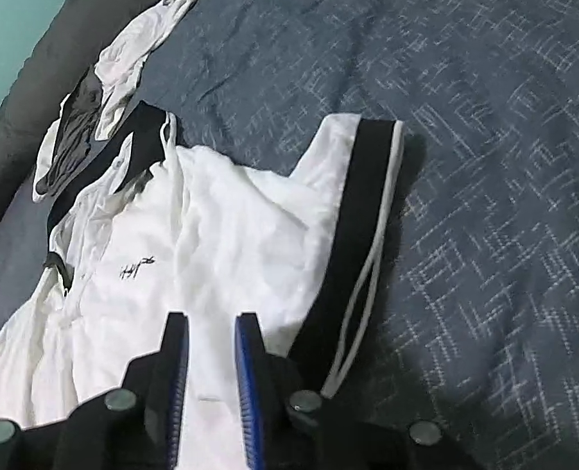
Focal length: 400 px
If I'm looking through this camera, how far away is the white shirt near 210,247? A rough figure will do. About 23 cm.
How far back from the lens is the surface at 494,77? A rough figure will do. It's 17 cm away.
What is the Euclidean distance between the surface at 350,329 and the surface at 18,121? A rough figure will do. They're about 97 cm apart.
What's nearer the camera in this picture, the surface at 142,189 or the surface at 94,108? Closer: the surface at 142,189
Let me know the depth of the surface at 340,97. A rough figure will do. Its depth is about 23 cm.
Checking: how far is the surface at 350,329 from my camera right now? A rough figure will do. Around 15 cm.
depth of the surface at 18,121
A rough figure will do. 77 cm, roughly.
